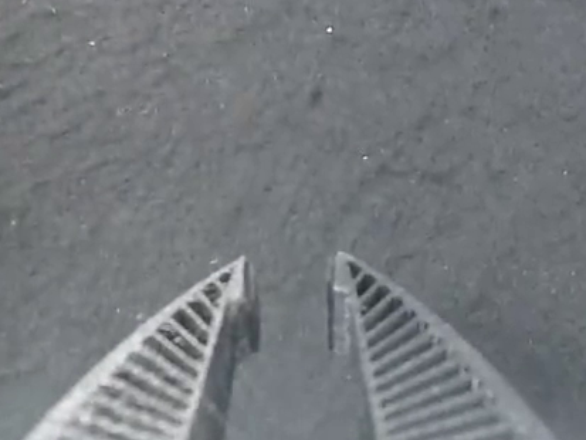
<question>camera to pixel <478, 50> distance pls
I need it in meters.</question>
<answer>That's 0.197 m.</answer>
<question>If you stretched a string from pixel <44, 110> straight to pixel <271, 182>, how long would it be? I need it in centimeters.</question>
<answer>~7.3 cm</answer>
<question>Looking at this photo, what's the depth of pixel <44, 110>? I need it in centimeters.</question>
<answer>Somewhere near 19.7 cm.</answer>
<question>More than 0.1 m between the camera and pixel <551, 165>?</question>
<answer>yes</answer>
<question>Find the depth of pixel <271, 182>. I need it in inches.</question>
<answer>Roughly 7.4 in.</answer>
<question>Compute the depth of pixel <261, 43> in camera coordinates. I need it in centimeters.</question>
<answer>Maybe 20.1 cm.</answer>
